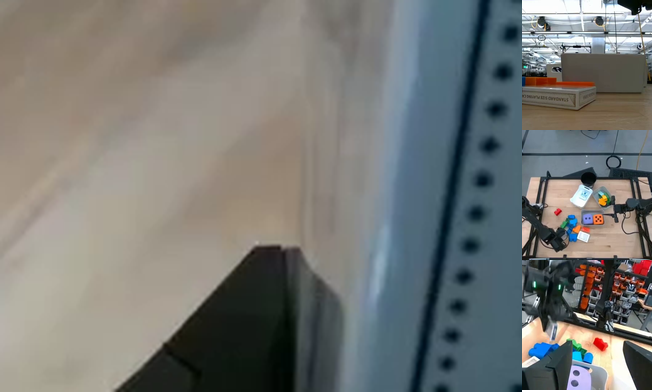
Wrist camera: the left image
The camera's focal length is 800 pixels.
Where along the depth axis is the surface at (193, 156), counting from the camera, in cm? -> Around 14.2 centimetres.
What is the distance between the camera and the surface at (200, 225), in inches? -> About 5.8 inches from the camera.
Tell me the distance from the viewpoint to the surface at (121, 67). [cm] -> I'd say 13.5 centimetres.
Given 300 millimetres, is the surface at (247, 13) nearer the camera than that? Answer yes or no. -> yes
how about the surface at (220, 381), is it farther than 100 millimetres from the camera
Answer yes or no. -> no
